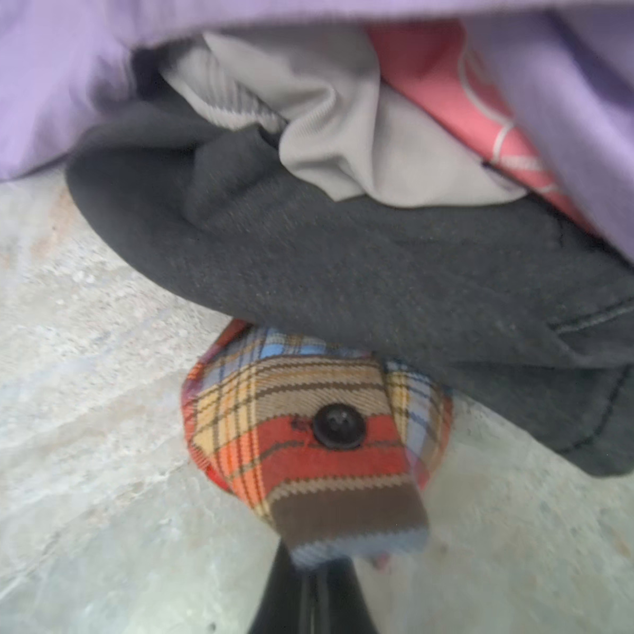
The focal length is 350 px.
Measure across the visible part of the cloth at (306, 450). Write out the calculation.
True size ≈ 5.2 cm
Edges: (285, 544), (331, 345)
Size in pixels = sqrt((331 - 285)^2 + (544 - 345)^2) = 204 px
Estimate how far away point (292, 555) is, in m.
0.07
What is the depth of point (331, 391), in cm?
9.7
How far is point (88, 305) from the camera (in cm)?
17.7
